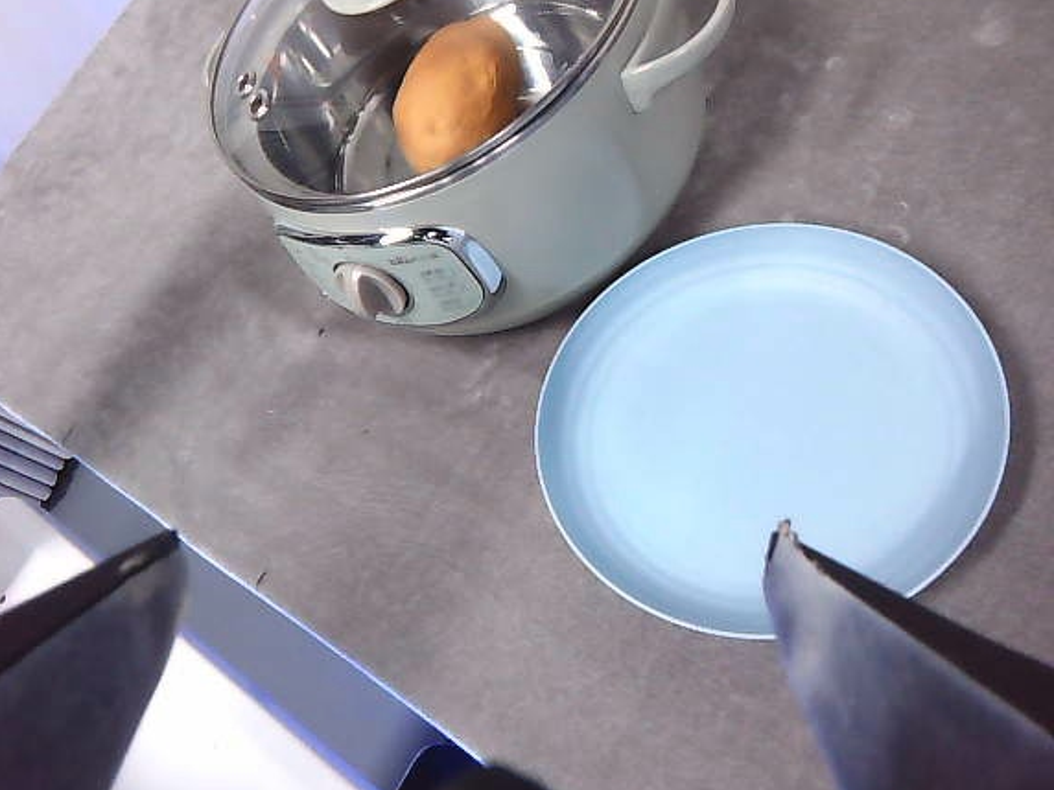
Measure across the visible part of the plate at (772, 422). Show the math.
Physical size ≈ 19.9 cm
Opposite edges: (544, 496), (998, 356)
Size in the image = √((998 - 544)² + (496 - 356)²) = 475 px
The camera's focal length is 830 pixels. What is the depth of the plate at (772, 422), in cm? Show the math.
Distance from the camera = focal length × physical size / size in the image = 830 × 19.9 / 475 = 34.8 cm
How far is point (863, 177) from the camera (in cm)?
42.5
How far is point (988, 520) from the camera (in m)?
0.337
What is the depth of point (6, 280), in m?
0.701
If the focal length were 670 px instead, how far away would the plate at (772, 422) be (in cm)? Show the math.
Distance from the camera = focal length × physical size / size in the image = 670 × 19.9 / 475 = 28.1 cm
